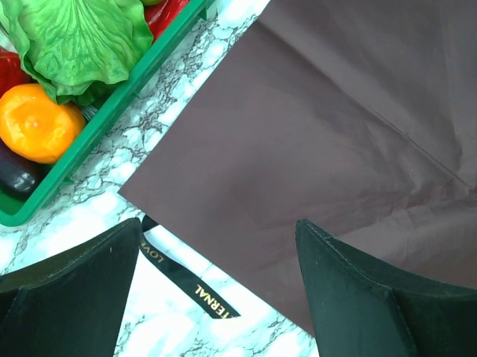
The side offset from the fingertips to the black ribbon works out to 5.4 cm left.
The forward offset of the black ribbon from the gripper's fingertips along the gripper's pointing direction is 7.3 cm.
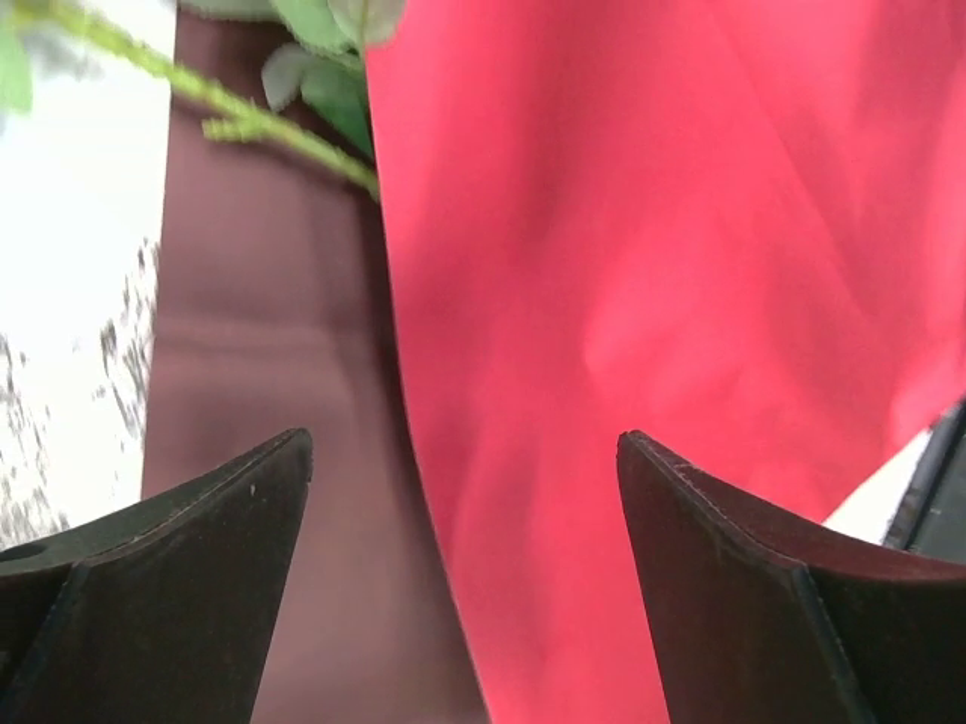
The side offset from the fingertips to the leafy flower stem located at (82,23) works out to 8.9 cm left.
The forward offset of the leafy flower stem located at (82,23) from the gripper's fingertips along the gripper's pointing direction is 6.9 cm.
